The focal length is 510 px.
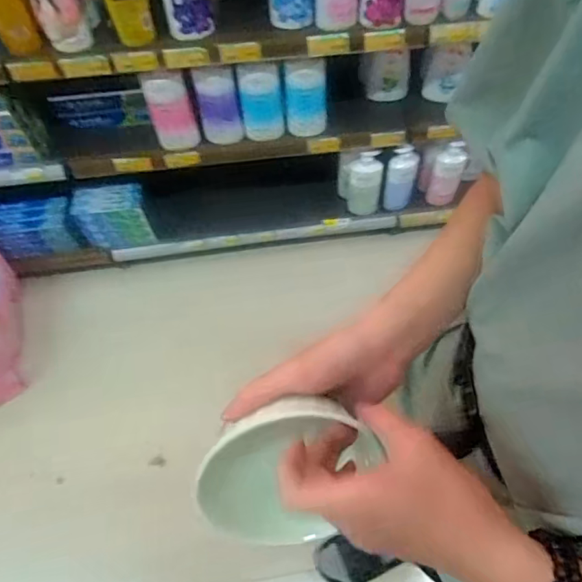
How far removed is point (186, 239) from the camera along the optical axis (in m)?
1.617

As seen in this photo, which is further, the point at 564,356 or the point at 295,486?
the point at 295,486

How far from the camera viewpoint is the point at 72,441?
1.520 m

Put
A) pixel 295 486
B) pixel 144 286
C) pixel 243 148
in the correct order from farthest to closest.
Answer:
pixel 144 286 → pixel 243 148 → pixel 295 486

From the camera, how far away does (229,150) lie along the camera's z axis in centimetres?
137.7

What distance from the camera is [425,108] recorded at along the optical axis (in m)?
1.356

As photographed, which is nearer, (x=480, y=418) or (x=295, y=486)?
(x=295, y=486)

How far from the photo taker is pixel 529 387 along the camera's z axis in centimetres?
30.9

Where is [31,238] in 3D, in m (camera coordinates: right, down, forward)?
(-0.742, -0.158, 1.542)

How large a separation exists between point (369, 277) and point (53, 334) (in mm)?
996

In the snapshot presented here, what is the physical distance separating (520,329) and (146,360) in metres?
1.487

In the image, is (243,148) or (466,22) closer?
(466,22)

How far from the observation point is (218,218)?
1.613 m

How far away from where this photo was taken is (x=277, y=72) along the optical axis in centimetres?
118.8

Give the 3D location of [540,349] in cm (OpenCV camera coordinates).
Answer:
(14.6, 3.3, 29.1)

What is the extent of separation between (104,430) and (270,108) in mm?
1032

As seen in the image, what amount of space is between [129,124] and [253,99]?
383 millimetres

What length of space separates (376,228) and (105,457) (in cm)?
105.5

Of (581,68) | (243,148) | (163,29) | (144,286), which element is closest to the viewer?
(581,68)

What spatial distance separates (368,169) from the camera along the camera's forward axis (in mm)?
1467

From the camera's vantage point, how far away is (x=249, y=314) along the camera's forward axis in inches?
69.38

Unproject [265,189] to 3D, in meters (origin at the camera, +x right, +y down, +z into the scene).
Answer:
(-0.079, -0.338, 1.678)

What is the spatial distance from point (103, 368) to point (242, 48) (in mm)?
1020
